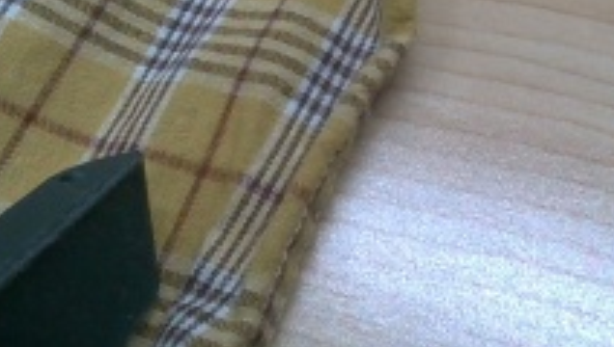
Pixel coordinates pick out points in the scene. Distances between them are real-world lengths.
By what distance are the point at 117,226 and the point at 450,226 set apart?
55 millimetres

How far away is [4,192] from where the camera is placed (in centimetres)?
10.9

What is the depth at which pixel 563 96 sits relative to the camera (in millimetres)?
112

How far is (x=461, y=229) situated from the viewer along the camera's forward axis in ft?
0.35

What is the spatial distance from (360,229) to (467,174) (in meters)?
0.02

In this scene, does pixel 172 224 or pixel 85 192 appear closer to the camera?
pixel 85 192

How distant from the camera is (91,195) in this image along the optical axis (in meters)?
0.07

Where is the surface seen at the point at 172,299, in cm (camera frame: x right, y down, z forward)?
(-2.0, 1.9, 10.3)

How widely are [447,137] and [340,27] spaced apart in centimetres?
2.8

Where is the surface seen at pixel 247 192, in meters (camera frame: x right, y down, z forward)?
(-0.009, 0.003, 0.108)

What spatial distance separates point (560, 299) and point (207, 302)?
0.188 ft

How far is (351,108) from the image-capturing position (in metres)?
0.11

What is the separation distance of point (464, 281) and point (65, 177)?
6.2cm

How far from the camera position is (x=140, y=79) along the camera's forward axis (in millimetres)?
115

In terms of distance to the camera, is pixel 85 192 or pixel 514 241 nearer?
pixel 85 192

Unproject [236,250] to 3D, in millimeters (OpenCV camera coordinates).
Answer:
(-11, 12, 106)

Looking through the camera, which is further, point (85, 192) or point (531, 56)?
point (531, 56)

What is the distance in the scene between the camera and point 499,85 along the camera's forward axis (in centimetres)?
11.5

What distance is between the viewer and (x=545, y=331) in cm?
9.8

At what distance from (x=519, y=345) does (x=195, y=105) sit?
67mm

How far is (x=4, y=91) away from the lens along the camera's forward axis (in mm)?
111
